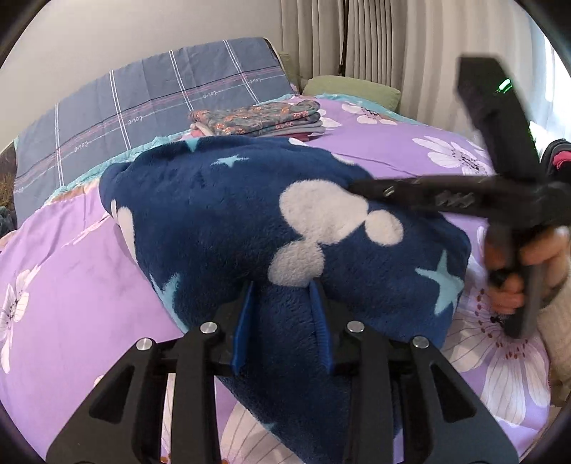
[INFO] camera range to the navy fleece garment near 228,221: 119 millimeters
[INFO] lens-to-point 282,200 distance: 135 millimeters
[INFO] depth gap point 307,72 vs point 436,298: 1097 millimeters
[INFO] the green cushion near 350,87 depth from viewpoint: 901 millimeters
